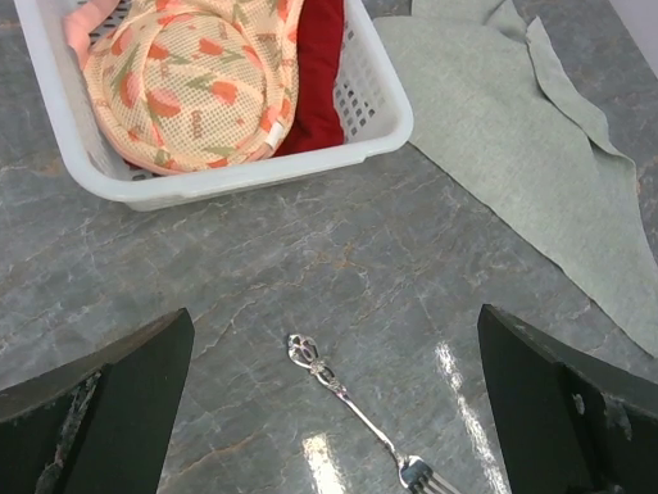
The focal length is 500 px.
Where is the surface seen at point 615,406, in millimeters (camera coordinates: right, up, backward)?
(44, -25, -76)

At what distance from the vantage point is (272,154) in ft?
1.43

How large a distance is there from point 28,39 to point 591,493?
1.297 feet

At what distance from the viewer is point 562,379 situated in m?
0.09

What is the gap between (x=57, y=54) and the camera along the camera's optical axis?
1.156 feet

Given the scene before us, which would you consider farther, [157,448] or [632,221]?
[632,221]

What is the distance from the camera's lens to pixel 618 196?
2.059 ft

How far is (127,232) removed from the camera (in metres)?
0.41

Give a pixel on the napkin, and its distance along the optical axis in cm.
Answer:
(525, 139), 60.7 cm

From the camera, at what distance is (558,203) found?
23.10 inches

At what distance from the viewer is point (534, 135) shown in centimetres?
61.5

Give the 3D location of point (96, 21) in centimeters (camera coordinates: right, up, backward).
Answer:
(-20.5, 20.0, -44.8)

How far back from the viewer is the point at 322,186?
0.49m

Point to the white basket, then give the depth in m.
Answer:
[243,171], 0.345 m

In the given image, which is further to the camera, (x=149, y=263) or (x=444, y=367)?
(x=444, y=367)

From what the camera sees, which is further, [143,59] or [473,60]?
[473,60]

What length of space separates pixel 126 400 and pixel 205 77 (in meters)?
0.36

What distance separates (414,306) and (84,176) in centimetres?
29.8

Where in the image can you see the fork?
(364, 418)

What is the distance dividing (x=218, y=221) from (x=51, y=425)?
371 mm
